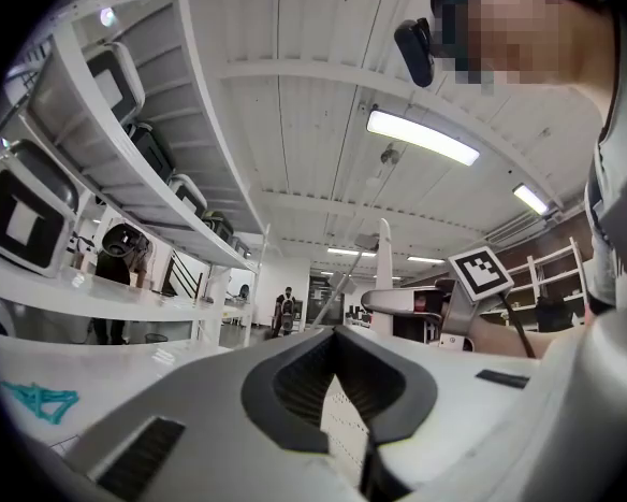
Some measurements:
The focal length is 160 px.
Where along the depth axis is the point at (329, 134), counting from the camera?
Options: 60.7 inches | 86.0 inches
60.7 inches
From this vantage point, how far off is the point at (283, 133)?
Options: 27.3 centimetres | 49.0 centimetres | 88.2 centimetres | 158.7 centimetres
158.7 centimetres
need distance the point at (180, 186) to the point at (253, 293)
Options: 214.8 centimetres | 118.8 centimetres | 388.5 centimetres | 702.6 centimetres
118.8 centimetres
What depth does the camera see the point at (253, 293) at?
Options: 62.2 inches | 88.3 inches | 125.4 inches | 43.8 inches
62.2 inches
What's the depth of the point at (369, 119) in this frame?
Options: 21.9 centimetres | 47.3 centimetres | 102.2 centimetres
102.2 centimetres
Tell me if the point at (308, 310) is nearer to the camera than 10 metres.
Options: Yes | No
Yes
